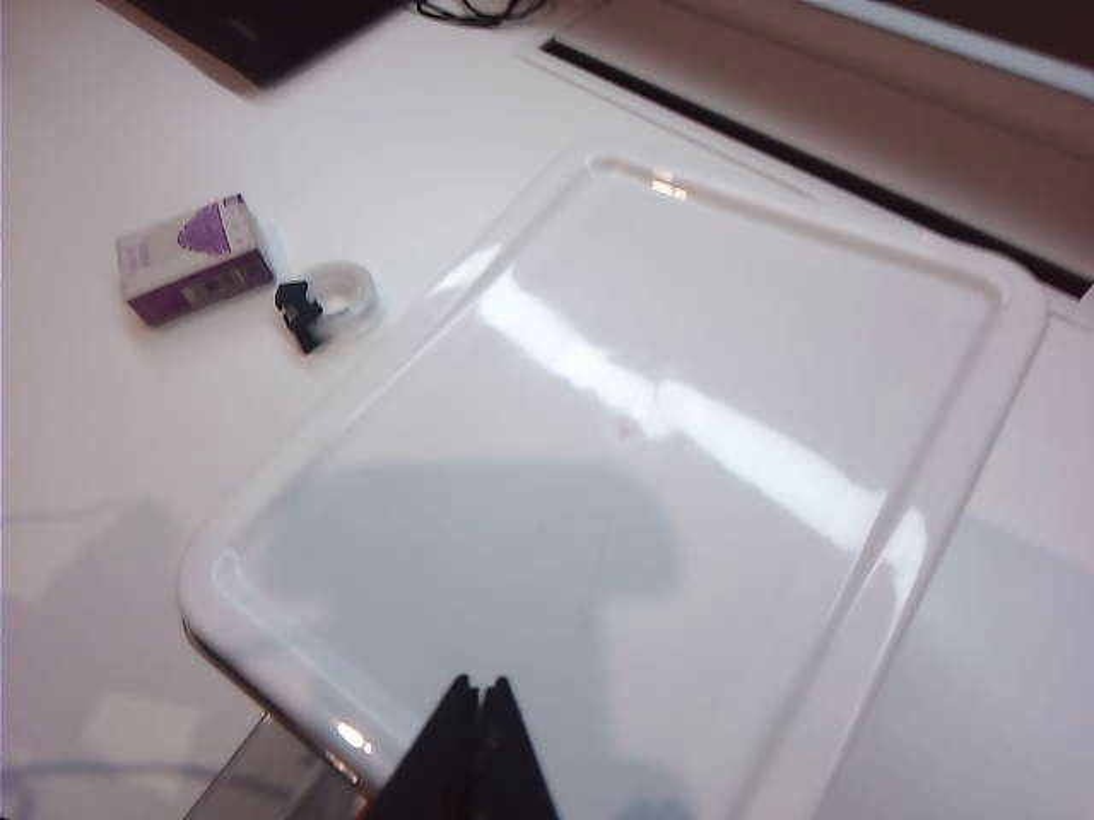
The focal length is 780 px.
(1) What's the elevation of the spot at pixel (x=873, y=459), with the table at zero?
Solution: 15.6 cm
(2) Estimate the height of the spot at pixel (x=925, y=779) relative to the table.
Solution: 0.0 cm
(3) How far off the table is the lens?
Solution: 30.0 cm
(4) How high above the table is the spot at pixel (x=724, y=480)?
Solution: 15.5 cm
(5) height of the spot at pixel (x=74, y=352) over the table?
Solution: 0.0 cm
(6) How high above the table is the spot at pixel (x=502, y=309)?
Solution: 15.6 cm
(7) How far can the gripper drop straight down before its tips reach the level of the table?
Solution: 20.2 cm
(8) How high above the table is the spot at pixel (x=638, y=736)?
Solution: 15.6 cm
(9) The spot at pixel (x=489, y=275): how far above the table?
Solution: 15.6 cm
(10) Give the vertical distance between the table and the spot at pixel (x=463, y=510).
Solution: 15.7 cm
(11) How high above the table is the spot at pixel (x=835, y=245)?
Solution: 15.6 cm
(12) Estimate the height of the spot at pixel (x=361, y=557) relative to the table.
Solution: 15.8 cm
